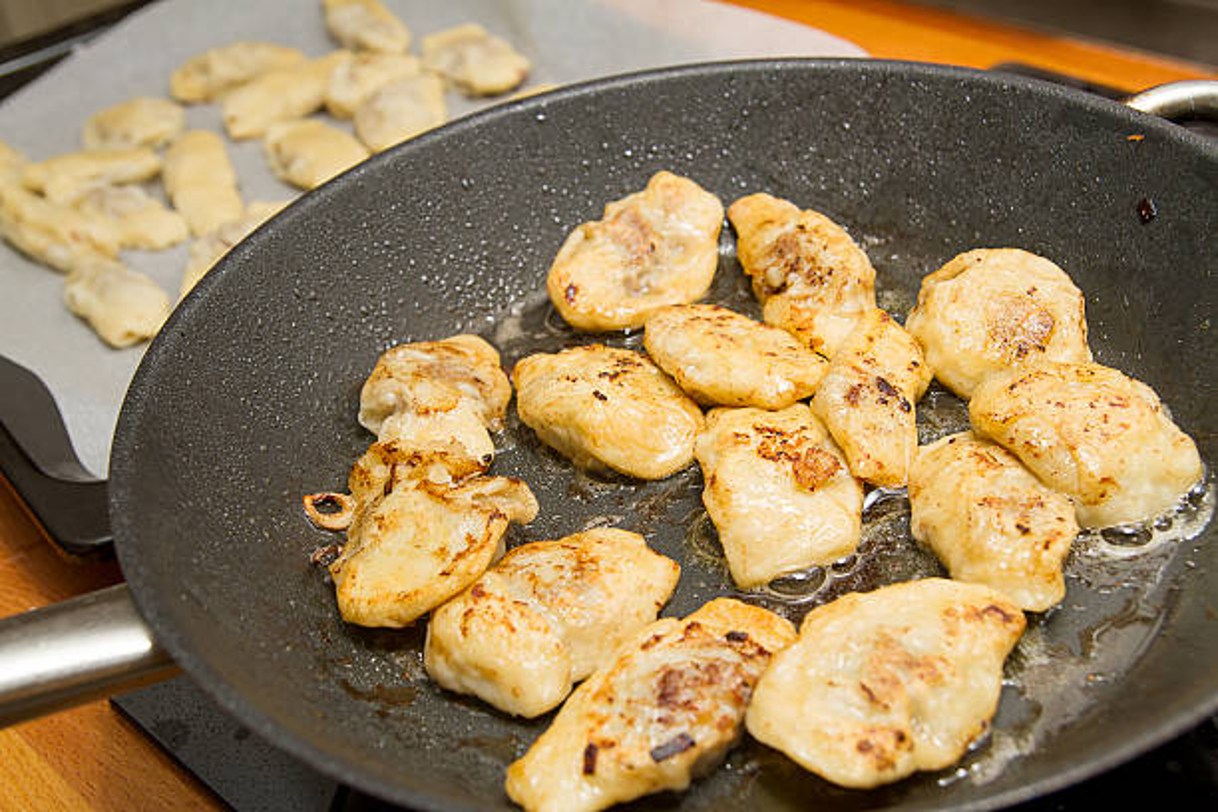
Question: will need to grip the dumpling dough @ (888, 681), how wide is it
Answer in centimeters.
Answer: 4.7 centimeters

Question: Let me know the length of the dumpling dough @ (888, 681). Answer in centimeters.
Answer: 7.2 centimeters.

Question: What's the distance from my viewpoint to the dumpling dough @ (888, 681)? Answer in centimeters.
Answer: Somewhere near 42.3 centimeters.

